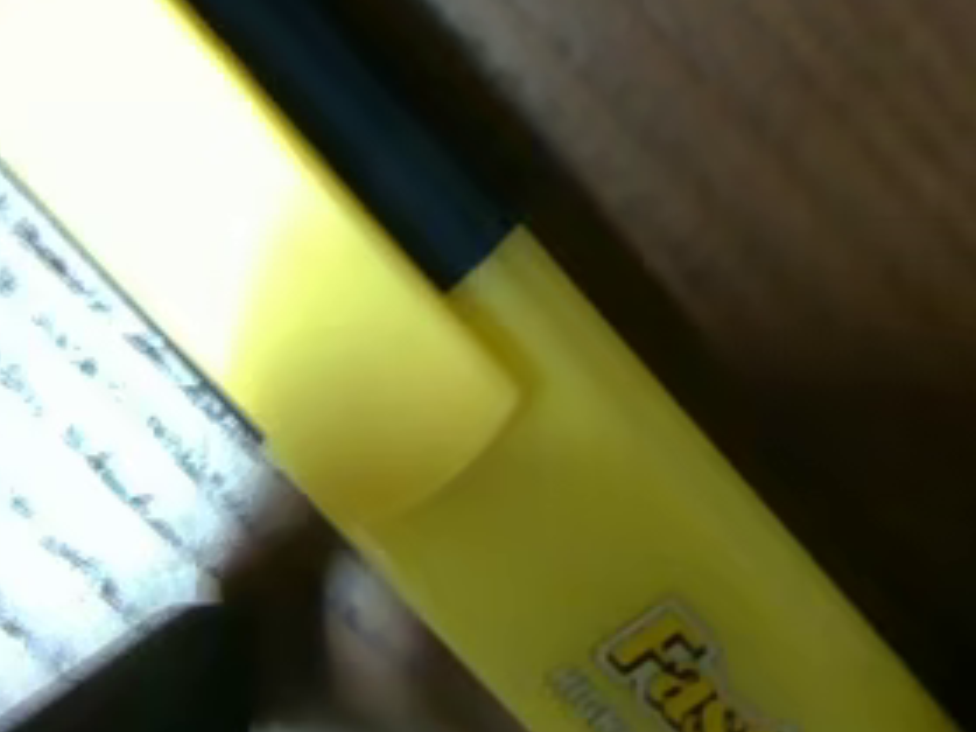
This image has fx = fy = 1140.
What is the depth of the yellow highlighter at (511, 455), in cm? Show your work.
True size ≈ 2.2 cm
Edges: (380, 570), (630, 352)
Apparent size = √((630 − 380)² + (570 − 352)²) = 332 px
Depth = focal length × true size ÷ apparent size = 1140 × 2.2 ÷ 332 = 7.6 cm
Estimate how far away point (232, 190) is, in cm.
7.2
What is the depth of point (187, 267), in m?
0.073
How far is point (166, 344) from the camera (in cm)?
9.1
